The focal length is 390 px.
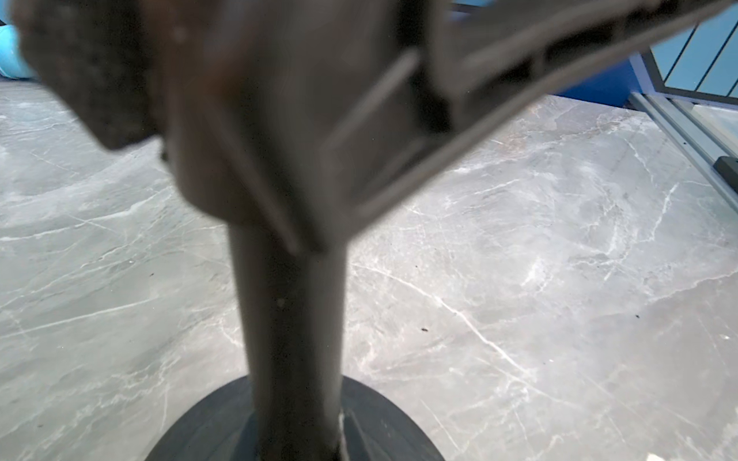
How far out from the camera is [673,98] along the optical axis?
1.949 feet

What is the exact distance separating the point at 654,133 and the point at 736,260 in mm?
223

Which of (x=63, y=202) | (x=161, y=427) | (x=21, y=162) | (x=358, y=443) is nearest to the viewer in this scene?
(x=358, y=443)

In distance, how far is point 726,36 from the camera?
1.797 ft

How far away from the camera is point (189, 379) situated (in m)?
0.16

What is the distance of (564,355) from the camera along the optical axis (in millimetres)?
211

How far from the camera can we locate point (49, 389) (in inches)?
5.50

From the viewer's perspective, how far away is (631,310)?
0.25 m

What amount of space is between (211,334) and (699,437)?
0.21 metres

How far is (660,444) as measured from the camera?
185mm

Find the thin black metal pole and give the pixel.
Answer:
(287, 341)

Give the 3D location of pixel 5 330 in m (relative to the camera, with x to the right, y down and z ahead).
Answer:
(-0.166, 0.043, 0.153)

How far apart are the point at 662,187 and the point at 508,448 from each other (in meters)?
0.30

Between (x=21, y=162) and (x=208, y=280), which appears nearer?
(x=208, y=280)

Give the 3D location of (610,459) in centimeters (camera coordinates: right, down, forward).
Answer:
(9.2, 8.3, 17.5)

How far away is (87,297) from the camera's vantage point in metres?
0.17

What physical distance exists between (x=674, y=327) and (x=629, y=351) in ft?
0.13

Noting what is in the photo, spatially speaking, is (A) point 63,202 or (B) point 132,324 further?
(A) point 63,202
